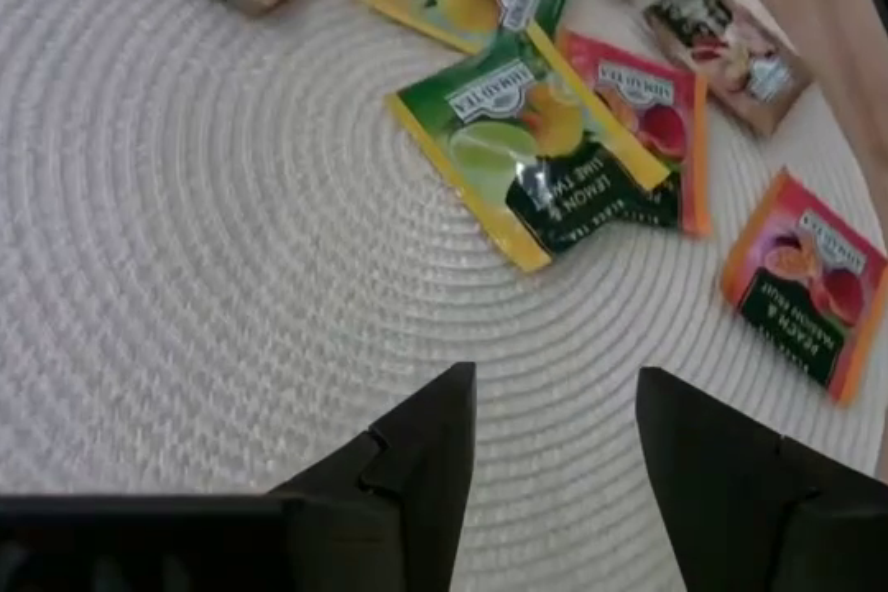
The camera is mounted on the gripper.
In the photo, does the packet located at (806, 277) appear to the left of the hand?
=> no
how far till the fingertips are even with the packet located at (806, 277)
In m, please.
=> 0.10 m
